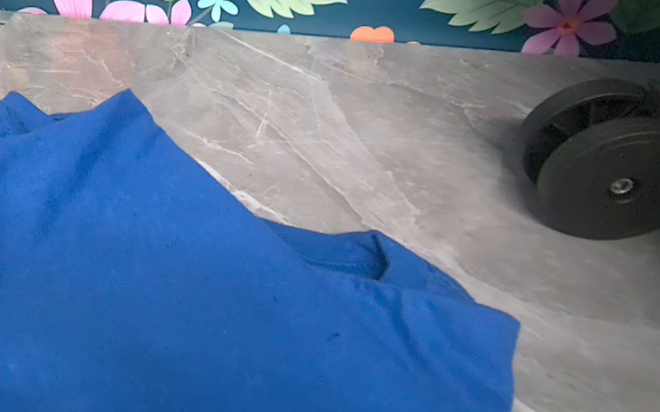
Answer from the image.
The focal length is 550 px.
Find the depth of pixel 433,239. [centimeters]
30.0cm

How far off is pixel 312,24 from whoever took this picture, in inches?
18.4in

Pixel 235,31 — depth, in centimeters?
42.9cm

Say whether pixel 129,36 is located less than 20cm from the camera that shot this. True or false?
false

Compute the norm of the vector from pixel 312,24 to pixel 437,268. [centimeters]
27.0cm

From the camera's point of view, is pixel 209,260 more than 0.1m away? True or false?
true

